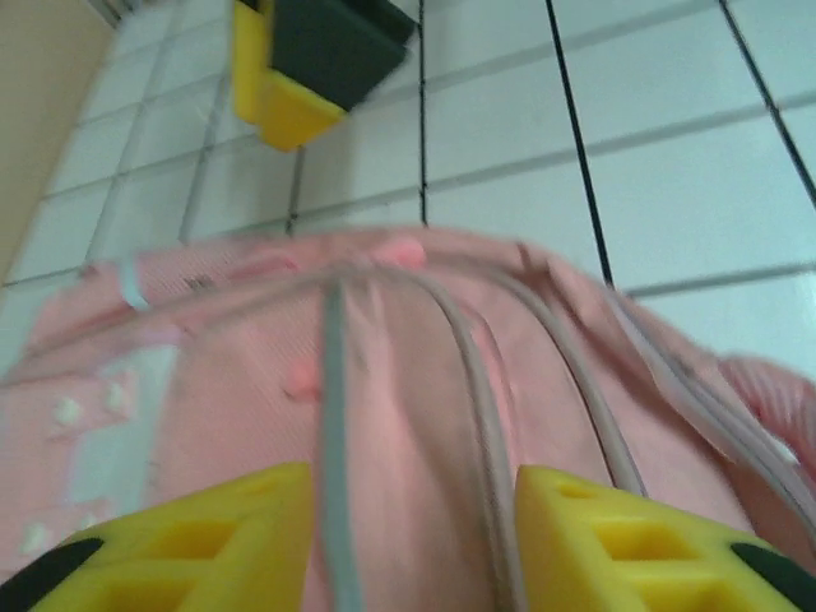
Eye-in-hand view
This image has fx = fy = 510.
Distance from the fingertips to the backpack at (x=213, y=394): 14.2 cm.
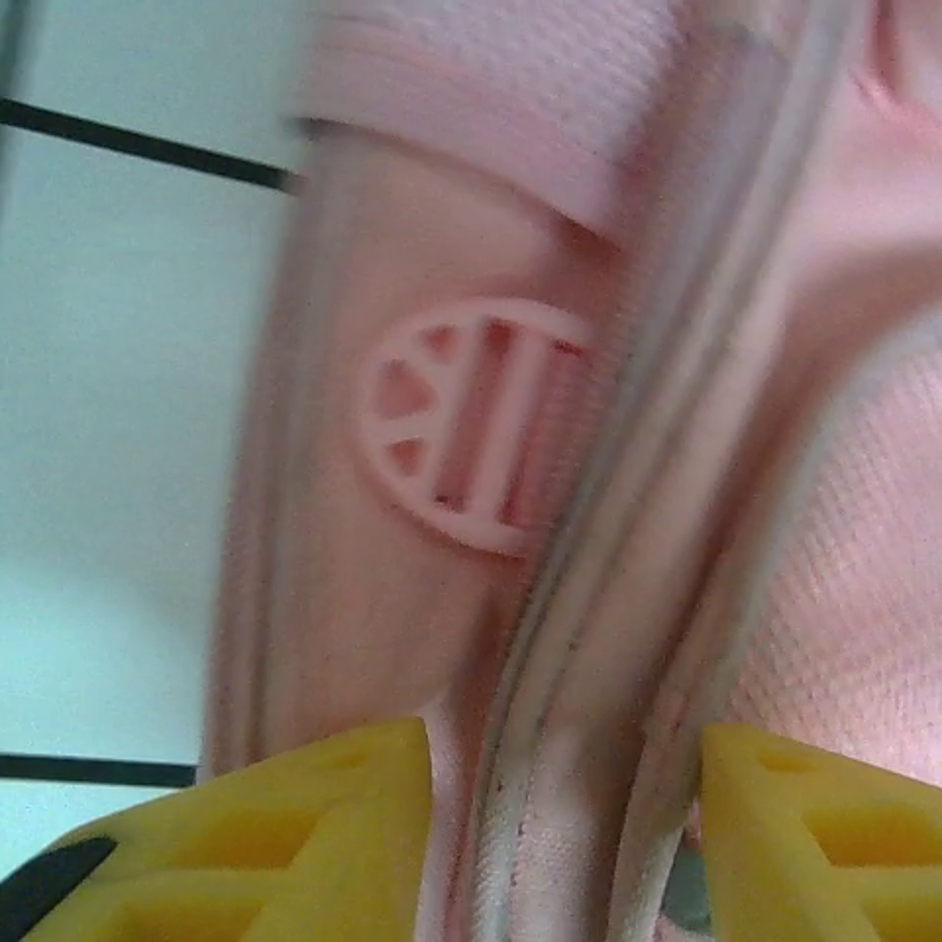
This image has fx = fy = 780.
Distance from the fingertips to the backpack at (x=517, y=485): 3.4 cm.
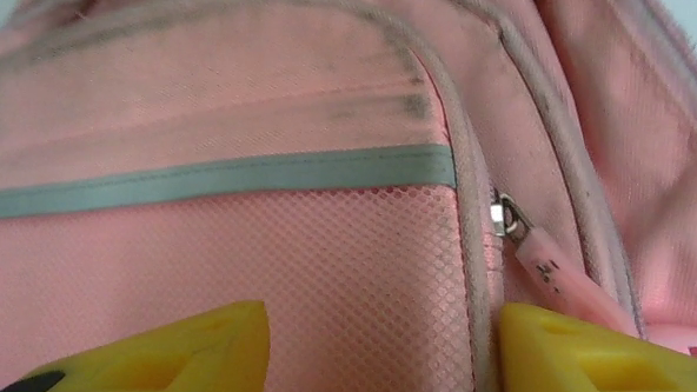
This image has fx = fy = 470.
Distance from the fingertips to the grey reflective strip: 3.5 cm.
